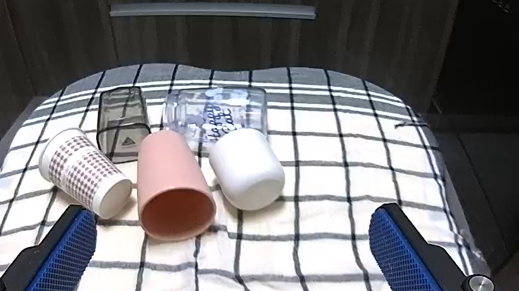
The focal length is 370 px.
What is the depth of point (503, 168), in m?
0.63
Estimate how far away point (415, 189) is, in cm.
38.7
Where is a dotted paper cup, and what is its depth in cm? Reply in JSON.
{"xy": [83, 172], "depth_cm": 34.9}
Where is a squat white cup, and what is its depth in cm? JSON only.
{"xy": [247, 175], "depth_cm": 35.1}
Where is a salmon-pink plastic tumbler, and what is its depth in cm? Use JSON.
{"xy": [172, 187], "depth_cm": 31.4}
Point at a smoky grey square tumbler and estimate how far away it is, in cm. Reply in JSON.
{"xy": [121, 124], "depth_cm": 41.5}
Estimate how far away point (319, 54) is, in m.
1.03
